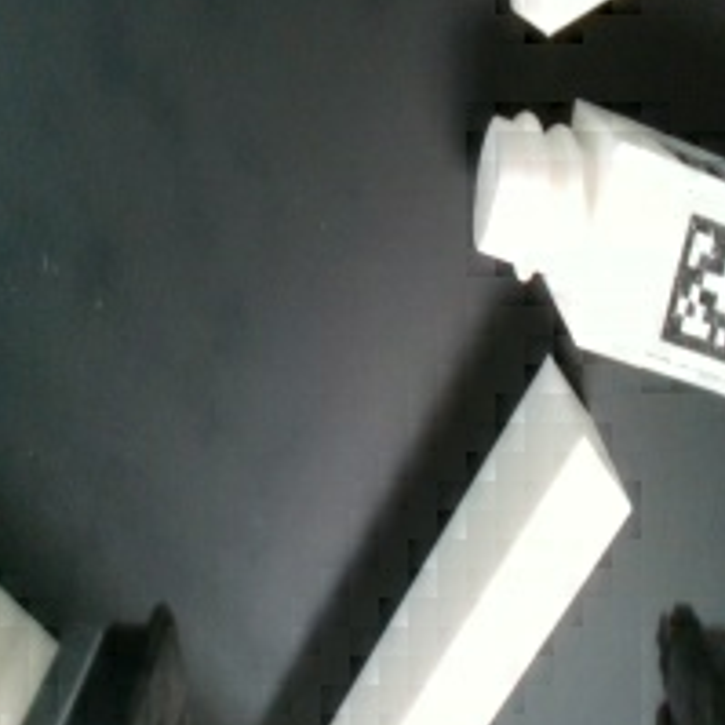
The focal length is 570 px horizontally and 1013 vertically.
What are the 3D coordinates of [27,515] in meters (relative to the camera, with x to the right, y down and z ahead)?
(-0.105, 0.027, 0.186)

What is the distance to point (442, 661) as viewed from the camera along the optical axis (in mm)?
169

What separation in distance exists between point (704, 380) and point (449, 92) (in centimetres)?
8.1

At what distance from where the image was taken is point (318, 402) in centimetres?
18.1

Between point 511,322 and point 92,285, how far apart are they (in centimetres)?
12.4

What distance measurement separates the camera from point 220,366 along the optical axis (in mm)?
176

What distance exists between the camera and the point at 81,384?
0.578ft

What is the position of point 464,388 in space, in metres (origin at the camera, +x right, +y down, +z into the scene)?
(0.032, 0.005, 0.181)

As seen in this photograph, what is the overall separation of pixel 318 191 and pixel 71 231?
0.228ft

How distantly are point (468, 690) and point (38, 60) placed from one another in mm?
154

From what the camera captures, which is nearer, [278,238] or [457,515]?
[278,238]

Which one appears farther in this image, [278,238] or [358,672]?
[358,672]

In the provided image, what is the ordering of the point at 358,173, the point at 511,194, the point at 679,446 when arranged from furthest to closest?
the point at 679,446 → the point at 358,173 → the point at 511,194

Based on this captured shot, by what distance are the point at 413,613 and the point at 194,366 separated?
8.4 cm

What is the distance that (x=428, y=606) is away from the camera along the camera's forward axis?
18.6 cm

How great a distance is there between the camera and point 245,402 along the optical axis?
180 millimetres

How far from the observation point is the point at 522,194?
142mm

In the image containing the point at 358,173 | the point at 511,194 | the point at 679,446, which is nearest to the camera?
the point at 511,194

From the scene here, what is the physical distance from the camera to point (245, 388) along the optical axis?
0.178m

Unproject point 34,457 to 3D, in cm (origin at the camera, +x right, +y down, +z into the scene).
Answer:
(-10.0, 1.6, 18.1)

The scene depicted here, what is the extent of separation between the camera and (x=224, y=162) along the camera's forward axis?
0.162 meters

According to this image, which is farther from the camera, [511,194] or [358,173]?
[358,173]

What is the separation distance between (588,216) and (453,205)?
1.54 inches
